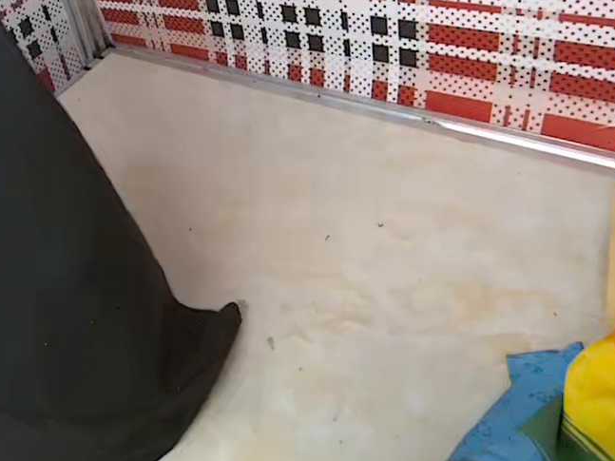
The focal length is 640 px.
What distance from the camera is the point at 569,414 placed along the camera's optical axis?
1.397ft

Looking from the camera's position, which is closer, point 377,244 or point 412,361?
point 412,361

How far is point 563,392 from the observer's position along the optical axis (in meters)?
0.447

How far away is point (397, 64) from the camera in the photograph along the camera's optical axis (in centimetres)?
72.0

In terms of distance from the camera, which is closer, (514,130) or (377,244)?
(377,244)

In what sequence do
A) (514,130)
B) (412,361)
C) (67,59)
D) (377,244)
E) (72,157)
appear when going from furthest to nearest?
(67,59)
(514,130)
(377,244)
(412,361)
(72,157)

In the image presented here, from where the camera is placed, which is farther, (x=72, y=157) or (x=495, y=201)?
(x=495, y=201)

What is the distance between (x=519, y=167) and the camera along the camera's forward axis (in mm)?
629

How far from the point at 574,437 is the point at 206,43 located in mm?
600

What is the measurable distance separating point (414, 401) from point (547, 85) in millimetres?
337

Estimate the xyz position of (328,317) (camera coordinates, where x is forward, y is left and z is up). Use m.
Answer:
(0.534, -0.011, -0.061)

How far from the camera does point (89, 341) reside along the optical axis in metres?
0.406

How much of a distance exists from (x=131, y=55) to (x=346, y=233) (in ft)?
1.468

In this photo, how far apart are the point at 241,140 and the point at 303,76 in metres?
0.147

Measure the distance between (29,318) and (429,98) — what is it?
0.501m

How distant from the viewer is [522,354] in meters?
0.505

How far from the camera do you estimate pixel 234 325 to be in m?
0.520

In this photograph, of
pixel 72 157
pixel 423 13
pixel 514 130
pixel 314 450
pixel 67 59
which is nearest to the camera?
pixel 72 157

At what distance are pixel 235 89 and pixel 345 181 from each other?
20.5cm

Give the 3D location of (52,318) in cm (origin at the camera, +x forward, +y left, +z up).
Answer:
(38.4, 15.9, -5.1)

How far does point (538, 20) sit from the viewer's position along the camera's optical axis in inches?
24.39

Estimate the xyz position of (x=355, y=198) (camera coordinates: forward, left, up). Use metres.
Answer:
(0.619, -0.040, 0.032)

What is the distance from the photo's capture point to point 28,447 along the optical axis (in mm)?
407
